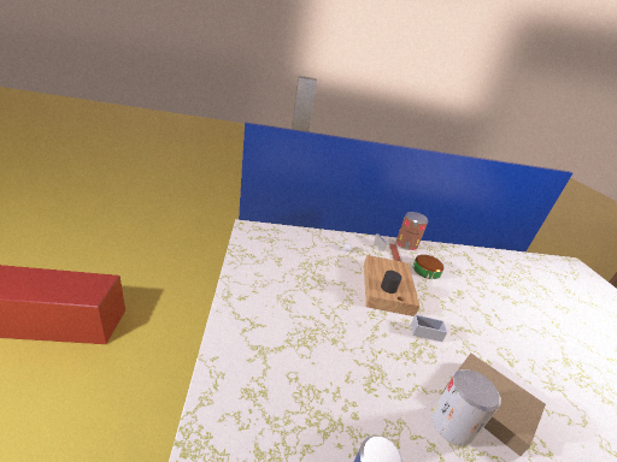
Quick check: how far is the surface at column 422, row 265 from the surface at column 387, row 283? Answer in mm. 204 mm
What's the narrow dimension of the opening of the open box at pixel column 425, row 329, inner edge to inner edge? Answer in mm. 32 mm
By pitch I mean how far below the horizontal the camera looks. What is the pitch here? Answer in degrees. 30°
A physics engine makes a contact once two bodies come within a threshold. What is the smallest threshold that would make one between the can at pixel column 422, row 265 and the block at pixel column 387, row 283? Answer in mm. 35 mm
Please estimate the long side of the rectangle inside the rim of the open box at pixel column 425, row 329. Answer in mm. 64 mm
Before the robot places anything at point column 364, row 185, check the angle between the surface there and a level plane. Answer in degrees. 90°
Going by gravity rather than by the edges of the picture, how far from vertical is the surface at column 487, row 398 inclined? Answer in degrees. 90°
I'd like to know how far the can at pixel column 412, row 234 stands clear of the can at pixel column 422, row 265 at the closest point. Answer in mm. 63 mm
